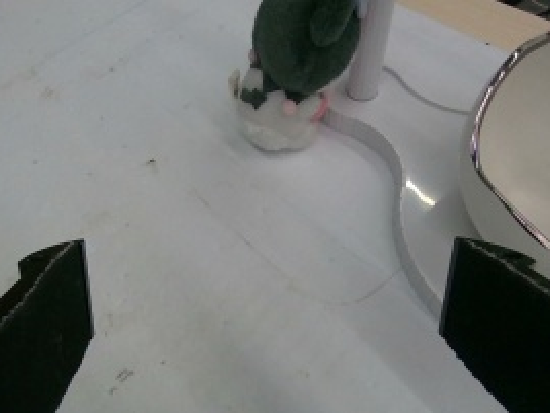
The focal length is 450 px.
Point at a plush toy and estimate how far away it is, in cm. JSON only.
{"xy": [304, 29], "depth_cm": 21.8}
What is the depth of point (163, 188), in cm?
29.1
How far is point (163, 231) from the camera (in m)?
0.273
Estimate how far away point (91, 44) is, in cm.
38.8
